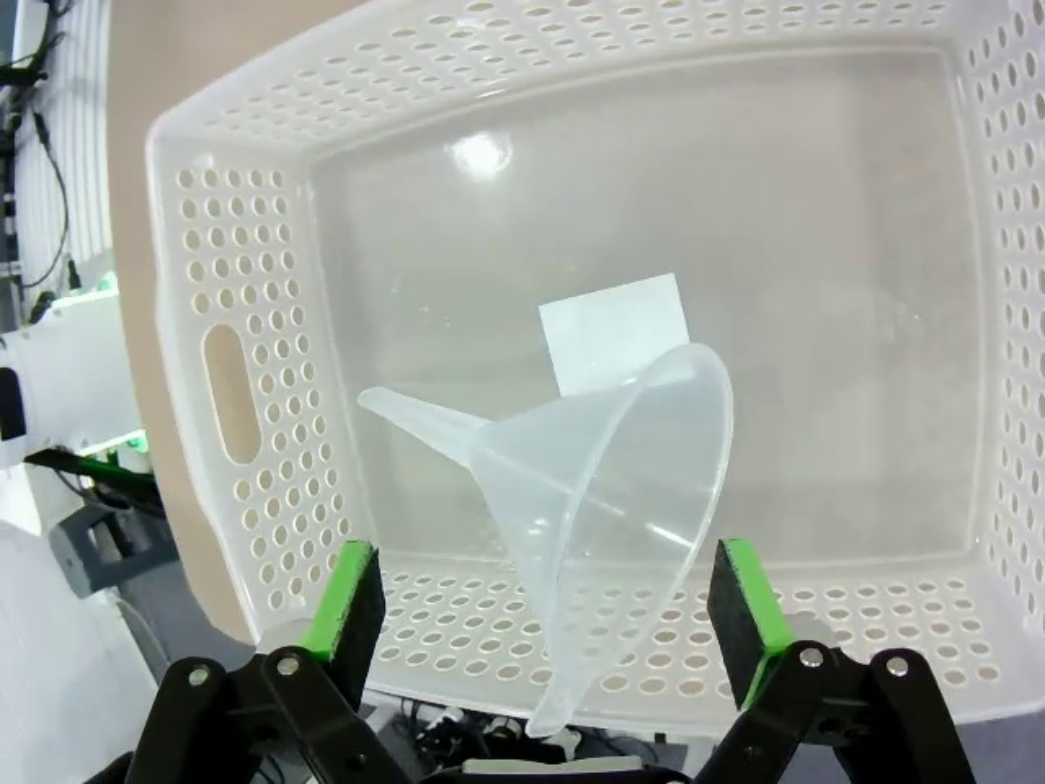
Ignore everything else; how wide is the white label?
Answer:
3.2 cm
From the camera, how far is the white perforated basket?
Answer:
19.4 cm
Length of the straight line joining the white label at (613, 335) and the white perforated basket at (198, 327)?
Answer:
15.1 cm
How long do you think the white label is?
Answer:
5.1 cm
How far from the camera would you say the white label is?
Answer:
20.7 cm
